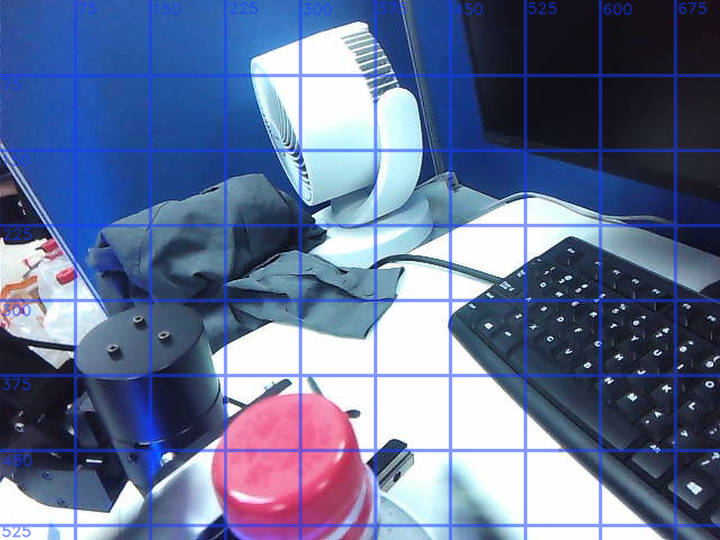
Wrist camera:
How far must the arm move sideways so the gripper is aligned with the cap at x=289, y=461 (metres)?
Left 0.008 m
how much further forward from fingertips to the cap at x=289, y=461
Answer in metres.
Around 0.009 m
